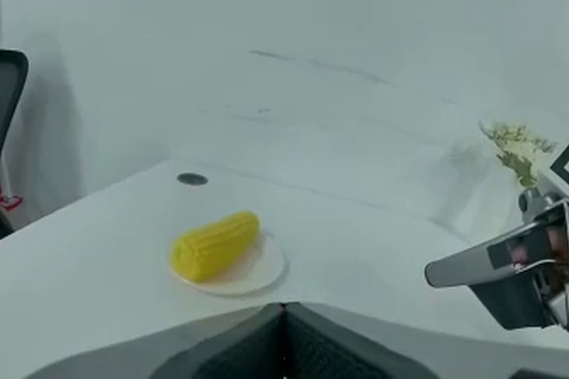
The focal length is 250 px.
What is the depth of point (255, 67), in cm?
60.5
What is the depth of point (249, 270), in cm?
31.0
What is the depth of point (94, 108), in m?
0.677
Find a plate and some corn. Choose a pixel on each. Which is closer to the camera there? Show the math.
Plate: pixel (262, 264), depth ≈ 33.0 cm
Corn: pixel (210, 250), depth ≈ 26.4 cm
Comparison: 26.4 < 33.0
Closer to the camera: corn
